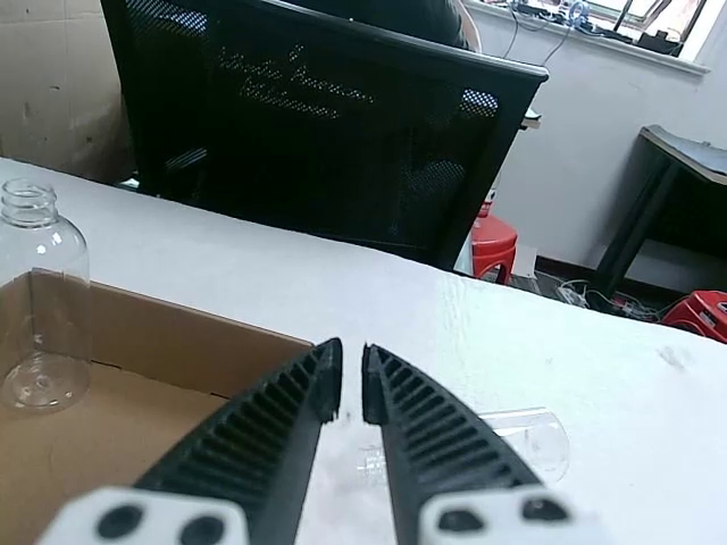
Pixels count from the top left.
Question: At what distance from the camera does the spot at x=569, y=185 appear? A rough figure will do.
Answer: 182 centimeters

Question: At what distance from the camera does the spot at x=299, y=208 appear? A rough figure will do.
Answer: 62 centimeters

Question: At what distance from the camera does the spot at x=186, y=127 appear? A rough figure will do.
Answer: 59 centimeters

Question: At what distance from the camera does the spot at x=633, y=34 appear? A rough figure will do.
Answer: 167 centimeters

